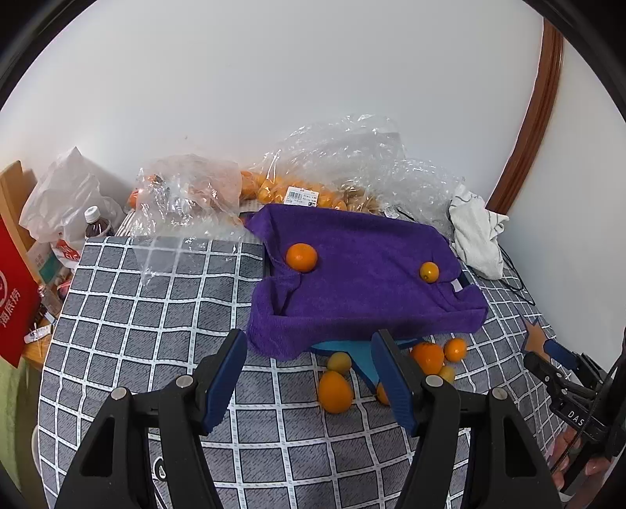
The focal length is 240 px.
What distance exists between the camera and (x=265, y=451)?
0.165 metres

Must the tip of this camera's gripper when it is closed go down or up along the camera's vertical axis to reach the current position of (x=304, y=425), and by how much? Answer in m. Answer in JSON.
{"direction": "down", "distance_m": 0.106}

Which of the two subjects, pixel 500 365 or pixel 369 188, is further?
pixel 369 188

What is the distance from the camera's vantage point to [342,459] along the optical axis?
6.60 inches

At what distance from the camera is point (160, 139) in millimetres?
372

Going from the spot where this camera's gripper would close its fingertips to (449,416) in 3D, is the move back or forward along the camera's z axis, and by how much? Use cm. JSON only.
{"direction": "back", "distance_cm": 7.7}

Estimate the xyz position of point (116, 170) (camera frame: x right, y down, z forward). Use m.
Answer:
(-0.445, -0.236, 0.384)

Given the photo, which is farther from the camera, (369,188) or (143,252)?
(369,188)

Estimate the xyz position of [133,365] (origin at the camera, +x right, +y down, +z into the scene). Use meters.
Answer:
(-0.179, 0.095, 0.183)

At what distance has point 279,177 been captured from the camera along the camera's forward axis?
0.419 metres

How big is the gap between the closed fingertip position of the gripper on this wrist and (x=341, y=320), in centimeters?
11.7

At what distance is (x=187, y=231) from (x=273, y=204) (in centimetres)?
13.7

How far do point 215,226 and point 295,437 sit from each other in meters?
0.291

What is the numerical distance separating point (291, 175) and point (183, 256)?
0.249 meters

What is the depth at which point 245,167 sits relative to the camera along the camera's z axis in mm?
441

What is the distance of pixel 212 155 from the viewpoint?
16.74 inches

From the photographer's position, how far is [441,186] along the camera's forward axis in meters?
0.449

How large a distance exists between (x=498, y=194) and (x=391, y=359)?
31.47 inches

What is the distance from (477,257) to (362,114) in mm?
375

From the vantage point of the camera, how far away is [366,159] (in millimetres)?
453

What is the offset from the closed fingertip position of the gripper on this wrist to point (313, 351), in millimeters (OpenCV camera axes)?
(5, 51, 120)

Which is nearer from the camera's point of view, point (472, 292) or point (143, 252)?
point (143, 252)

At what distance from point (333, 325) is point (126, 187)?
0.551m

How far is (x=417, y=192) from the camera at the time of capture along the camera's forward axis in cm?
47.6

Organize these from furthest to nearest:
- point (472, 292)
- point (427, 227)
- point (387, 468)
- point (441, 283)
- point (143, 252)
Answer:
point (427, 227)
point (441, 283)
point (472, 292)
point (143, 252)
point (387, 468)

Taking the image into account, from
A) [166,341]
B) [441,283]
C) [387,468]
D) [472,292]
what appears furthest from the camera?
[441,283]

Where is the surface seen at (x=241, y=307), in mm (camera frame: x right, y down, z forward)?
(-77, 41, 266)
